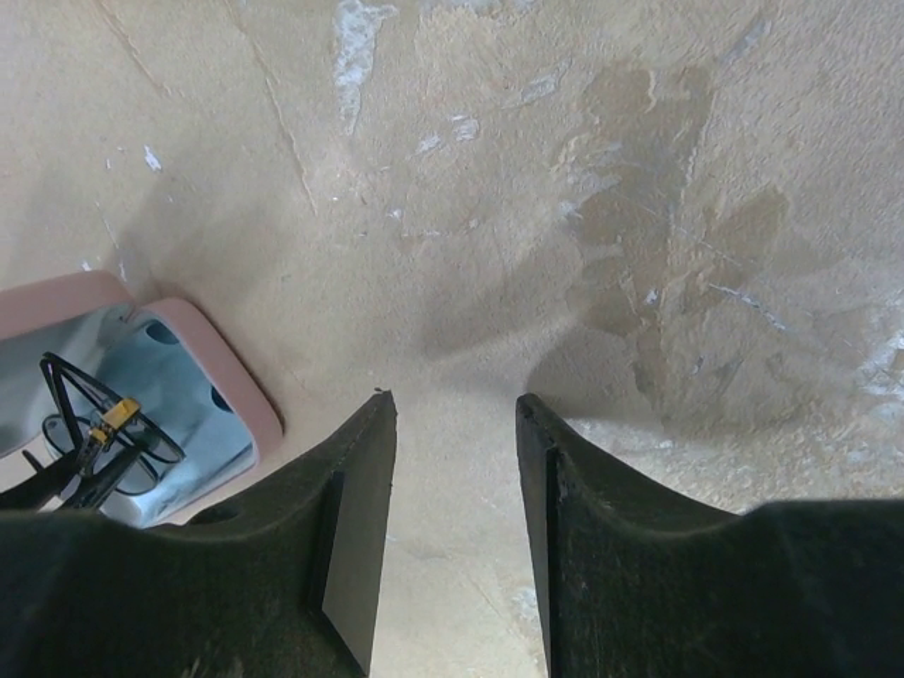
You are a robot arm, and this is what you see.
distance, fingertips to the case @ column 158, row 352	117 millimetres
